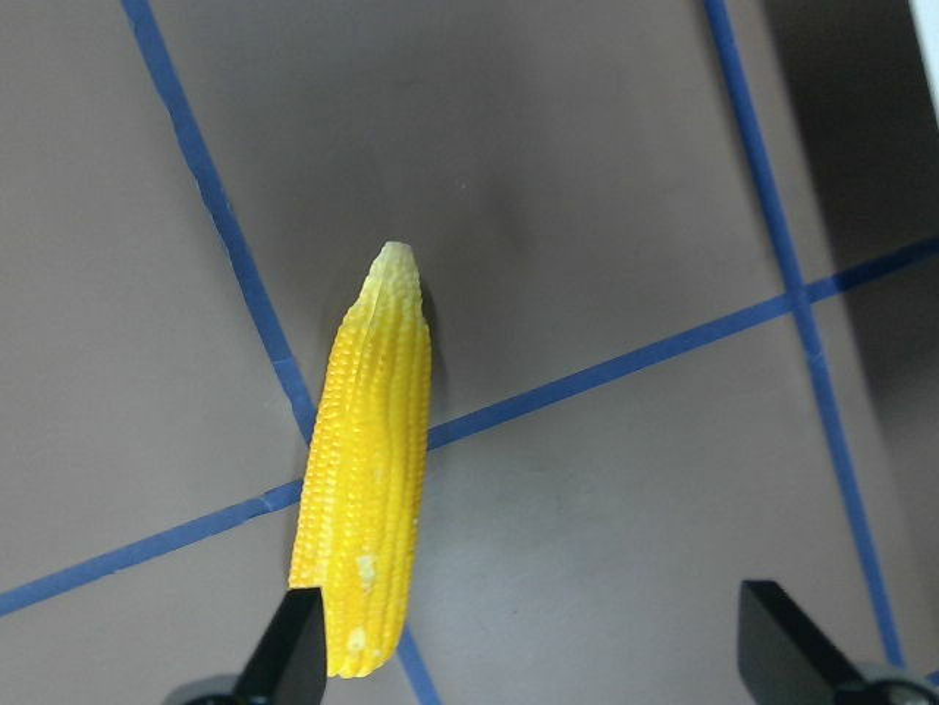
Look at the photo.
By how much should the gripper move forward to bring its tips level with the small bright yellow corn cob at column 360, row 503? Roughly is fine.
10 cm

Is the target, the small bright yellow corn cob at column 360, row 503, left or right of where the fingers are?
left

